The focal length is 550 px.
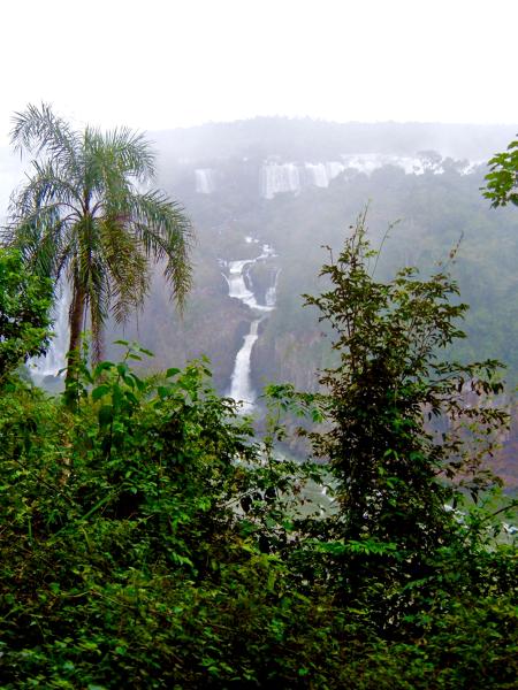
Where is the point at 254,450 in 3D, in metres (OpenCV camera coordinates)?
(-0.03, 0.78, 4.04)

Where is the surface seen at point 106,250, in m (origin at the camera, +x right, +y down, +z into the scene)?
(-1.88, -1.17, 6.73)

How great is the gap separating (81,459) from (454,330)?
259cm

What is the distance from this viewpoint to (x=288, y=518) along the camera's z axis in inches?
147

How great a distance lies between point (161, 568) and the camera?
8.81 ft

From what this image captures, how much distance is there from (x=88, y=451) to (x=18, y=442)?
1.31 feet

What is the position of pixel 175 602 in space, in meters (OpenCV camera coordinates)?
(-0.33, 1.01, 2.15)

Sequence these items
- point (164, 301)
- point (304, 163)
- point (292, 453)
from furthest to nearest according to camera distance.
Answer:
point (304, 163), point (164, 301), point (292, 453)

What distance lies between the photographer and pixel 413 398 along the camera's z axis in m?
3.64

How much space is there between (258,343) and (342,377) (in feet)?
130

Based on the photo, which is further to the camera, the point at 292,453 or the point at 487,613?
the point at 292,453

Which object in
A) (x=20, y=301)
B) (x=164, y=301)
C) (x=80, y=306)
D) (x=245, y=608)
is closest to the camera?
(x=245, y=608)

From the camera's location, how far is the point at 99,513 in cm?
304

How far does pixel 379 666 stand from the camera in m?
2.16

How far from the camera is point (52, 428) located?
12.9ft

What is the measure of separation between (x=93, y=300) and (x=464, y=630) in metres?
5.65

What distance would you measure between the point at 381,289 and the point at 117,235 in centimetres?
412

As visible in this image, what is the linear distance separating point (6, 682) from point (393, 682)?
132 centimetres

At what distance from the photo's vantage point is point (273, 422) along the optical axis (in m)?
3.96

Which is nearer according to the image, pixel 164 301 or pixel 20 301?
pixel 20 301

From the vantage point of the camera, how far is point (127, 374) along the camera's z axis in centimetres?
228

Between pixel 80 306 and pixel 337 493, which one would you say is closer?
pixel 337 493

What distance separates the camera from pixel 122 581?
2451 mm
